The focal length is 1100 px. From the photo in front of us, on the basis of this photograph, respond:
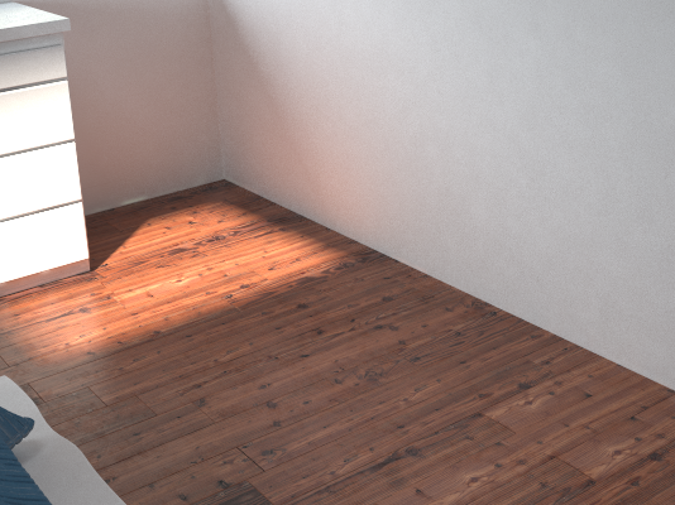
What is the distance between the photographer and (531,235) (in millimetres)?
3155

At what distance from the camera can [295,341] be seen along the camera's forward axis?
3.29 m

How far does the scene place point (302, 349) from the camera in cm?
324

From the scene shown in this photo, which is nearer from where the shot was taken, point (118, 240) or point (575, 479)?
point (575, 479)

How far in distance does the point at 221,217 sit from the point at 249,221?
13 cm

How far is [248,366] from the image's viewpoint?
10.4ft

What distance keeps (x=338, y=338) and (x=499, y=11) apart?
105 centimetres

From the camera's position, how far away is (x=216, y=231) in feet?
13.7

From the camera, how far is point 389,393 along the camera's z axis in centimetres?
297

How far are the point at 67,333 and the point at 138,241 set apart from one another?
731 millimetres

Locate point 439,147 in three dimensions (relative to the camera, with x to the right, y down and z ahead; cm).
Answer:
(31, -32, 340)

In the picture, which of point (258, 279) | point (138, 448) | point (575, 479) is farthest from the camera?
point (258, 279)

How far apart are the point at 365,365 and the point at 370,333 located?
0.19 meters

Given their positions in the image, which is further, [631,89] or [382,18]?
[382,18]

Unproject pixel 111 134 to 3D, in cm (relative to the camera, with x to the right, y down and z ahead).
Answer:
(-89, -47, 440)

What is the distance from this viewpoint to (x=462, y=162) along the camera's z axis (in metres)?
3.33

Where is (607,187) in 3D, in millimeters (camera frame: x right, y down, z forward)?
(698, -165, 2845)

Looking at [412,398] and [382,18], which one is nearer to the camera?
[412,398]

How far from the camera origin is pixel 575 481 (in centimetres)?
255

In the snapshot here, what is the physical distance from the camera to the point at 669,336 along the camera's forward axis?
9.24 ft

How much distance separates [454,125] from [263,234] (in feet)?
3.45

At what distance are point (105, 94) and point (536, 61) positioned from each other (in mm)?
2022

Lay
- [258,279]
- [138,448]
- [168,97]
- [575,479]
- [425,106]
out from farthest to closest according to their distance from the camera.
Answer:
[168,97], [258,279], [425,106], [138,448], [575,479]
